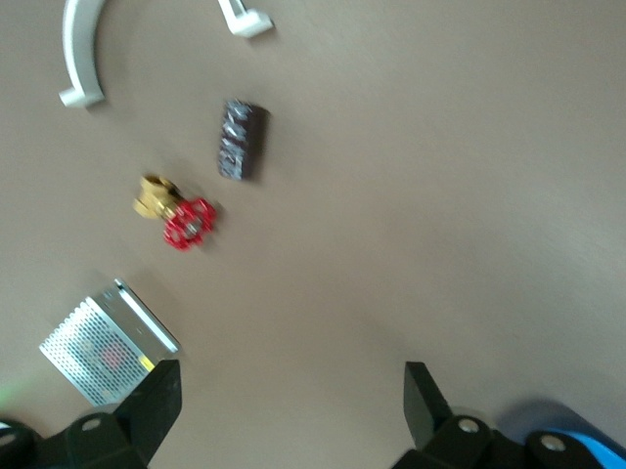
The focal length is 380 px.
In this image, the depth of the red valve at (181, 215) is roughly 31.8 cm.
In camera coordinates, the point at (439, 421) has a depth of 11.3 cm.
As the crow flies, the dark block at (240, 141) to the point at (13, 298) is 36.7 cm.
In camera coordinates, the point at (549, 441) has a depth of 9.6 cm.
